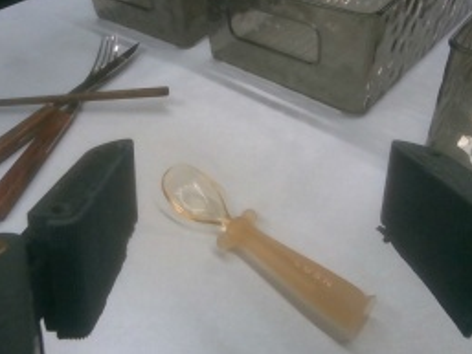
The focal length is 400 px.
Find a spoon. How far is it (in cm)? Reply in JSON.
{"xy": [331, 299], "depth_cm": 17.4}
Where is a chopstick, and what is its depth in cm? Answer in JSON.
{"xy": [147, 92], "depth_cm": 30.9}
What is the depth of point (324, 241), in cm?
21.0
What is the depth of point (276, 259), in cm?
19.5
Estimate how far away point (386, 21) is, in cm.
24.0
